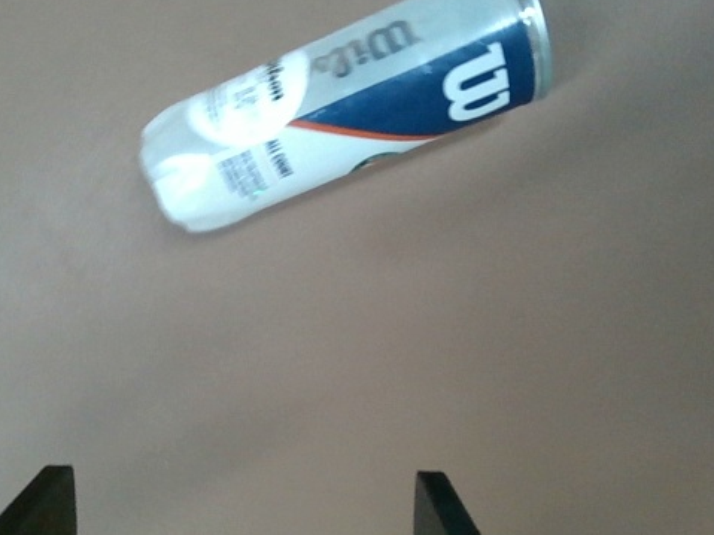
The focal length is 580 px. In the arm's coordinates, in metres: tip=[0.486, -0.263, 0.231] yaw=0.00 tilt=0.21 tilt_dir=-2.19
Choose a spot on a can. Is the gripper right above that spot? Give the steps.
Can: at (453, 55)
Where the gripper would land: (309, 286)
Gap right in the image ≈ 0.077 m
Gap up in the image ≈ 0.137 m
Image right, in the arm's axes = (cos(yaw), sin(yaw)) = (cos(0.00), sin(0.00)) = (1.000, 0.000)
Image up, in the arm's axes = (-sin(yaw), cos(yaw)) = (0.000, 1.000)
Move = gap right · image right + gap up · image up = 0.077 · (1.000, 0.000) + 0.137 · (0.000, 1.000) = (0.077, 0.137) m
New position = tip + move = (0.486, -0.263) + (0.077, 0.137) = (0.563, -0.126) m
Distance to move = √(0.077² + 0.137²) = 0.157 m
Lined up (within 0.02 m)? 0.157 ≥ 0.02, so no
